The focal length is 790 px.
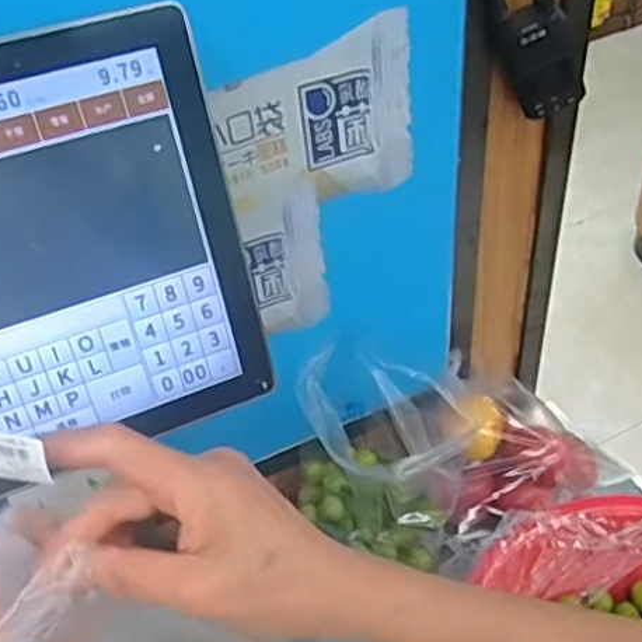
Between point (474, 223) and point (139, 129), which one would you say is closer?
point (139, 129)

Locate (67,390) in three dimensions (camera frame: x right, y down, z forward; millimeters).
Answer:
(-170, 47, 530)

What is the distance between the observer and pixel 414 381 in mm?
766

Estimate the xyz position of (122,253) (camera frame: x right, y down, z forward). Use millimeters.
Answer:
(-130, -44, 520)

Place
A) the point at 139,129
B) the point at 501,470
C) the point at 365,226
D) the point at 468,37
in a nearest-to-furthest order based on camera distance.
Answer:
the point at 139,129 < the point at 468,37 < the point at 365,226 < the point at 501,470

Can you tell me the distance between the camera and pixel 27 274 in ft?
1.640

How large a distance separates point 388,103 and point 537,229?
259 mm

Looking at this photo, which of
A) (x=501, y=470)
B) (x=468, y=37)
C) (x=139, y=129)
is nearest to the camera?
(x=139, y=129)

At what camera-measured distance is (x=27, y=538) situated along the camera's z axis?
0.363 m

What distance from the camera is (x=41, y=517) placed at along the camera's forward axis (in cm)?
37.3

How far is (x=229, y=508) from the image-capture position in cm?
31.5

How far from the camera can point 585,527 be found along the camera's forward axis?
735 mm

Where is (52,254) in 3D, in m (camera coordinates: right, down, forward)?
(-0.170, -0.042, 0.502)

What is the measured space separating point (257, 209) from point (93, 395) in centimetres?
21.5

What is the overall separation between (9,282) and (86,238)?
0.055 metres

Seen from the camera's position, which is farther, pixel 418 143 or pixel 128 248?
pixel 418 143

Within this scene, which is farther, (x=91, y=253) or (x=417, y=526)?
(x=417, y=526)

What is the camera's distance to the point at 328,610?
32.3 cm

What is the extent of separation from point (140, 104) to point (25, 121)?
0.225 ft

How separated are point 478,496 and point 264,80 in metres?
0.481

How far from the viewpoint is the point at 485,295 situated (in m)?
0.860

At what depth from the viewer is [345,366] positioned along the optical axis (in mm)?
796

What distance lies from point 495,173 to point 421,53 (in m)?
0.165
